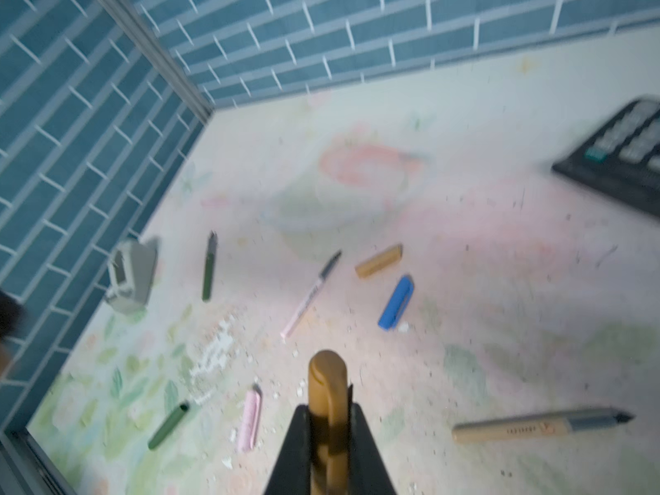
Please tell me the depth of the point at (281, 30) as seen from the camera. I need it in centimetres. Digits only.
51.3

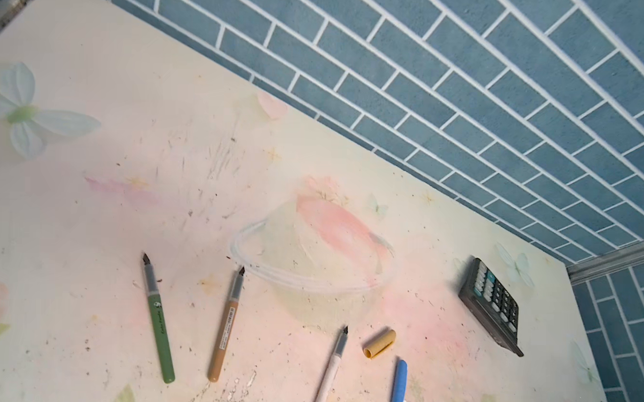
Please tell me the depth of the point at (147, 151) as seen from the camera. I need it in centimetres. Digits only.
38.4

